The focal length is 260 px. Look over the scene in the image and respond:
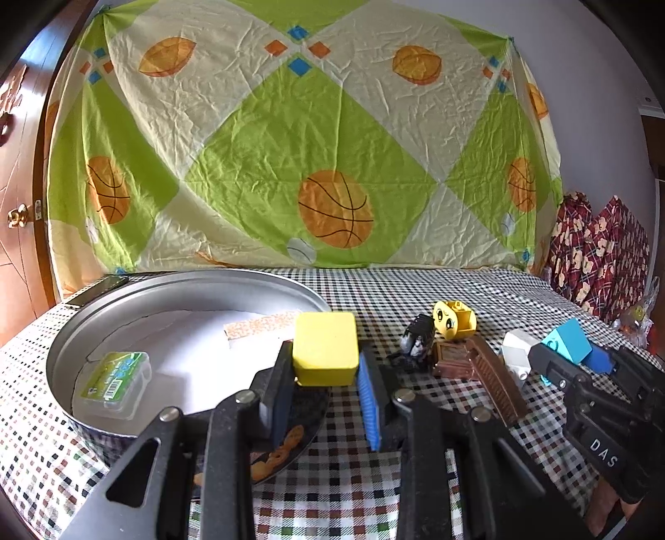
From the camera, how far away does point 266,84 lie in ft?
1.224

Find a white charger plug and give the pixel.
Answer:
(518,347)

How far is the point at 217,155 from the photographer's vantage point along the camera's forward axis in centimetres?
40.9

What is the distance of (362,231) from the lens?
515 millimetres

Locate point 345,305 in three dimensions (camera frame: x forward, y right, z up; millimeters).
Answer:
(388, 32, -32)

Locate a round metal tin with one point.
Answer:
(75, 332)

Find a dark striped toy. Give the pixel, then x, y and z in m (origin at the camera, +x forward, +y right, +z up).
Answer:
(418, 343), at (0.212, 0.083, -0.053)

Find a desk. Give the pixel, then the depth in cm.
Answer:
[416, 291], 44.9 cm

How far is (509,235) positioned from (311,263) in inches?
21.88

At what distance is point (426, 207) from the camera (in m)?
0.516

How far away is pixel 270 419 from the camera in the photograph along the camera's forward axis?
0.070 metres

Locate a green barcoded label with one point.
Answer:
[114, 380]

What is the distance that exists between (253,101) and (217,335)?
0.425 m

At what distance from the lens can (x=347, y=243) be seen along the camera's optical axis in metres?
0.523

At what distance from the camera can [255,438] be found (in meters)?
0.065

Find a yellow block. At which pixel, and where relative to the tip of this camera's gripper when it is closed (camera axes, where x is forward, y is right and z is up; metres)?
(326,347), offset (-0.021, 0.001, 0.007)

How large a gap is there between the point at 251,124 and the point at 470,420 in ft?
1.689

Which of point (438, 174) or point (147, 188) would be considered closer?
point (147, 188)

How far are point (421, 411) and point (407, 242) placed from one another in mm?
516

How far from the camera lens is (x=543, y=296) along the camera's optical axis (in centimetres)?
44.6

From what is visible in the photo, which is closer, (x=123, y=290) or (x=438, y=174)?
(x=123, y=290)

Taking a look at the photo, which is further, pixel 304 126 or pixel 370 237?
pixel 370 237

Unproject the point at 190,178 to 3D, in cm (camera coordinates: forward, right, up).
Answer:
(42.7, -26.9, 21.2)
